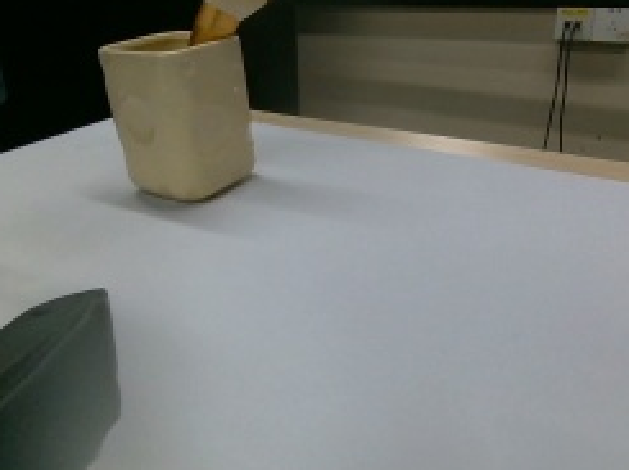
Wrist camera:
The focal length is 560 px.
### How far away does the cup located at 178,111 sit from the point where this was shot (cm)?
roughly 37.6 cm

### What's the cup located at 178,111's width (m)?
roughly 0.097 m

